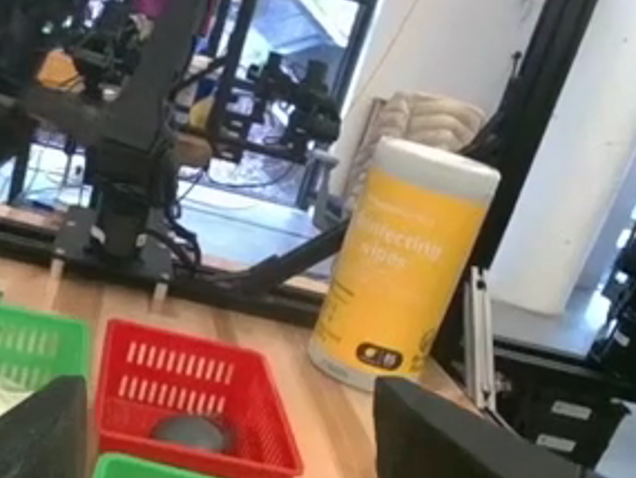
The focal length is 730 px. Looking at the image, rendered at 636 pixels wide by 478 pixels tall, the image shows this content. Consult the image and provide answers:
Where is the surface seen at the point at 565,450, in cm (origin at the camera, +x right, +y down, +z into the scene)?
(27.6, 24.1, 87.6)

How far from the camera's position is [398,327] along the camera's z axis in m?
0.649

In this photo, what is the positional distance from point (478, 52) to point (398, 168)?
3.797 meters

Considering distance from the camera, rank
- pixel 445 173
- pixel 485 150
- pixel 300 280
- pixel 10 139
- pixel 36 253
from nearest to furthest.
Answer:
pixel 10 139
pixel 445 173
pixel 36 253
pixel 485 150
pixel 300 280

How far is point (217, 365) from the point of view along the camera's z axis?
1.656 feet

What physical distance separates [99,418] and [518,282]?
14.501 feet

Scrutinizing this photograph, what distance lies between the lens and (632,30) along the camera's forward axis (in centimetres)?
441.6

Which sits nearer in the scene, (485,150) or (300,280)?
(485,150)

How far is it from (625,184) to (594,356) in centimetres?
420.8

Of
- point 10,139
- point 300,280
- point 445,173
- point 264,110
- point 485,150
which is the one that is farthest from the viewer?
point 264,110

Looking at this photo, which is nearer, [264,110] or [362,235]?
[362,235]

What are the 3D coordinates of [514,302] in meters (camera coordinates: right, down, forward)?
(1.159, 0.394, 4.676)

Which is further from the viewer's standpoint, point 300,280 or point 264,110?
point 264,110

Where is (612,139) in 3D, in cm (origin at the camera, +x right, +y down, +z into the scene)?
(162.6, -55.2, 451.2)

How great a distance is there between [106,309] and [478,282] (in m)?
0.380

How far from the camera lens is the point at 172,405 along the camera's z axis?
0.499 metres

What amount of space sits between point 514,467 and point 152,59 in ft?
2.016

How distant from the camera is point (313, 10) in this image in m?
4.031

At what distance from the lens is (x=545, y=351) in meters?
0.894

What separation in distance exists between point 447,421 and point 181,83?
602 millimetres

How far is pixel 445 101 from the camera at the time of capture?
10.119 ft

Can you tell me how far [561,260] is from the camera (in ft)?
15.214

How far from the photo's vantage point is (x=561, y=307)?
15.474 ft
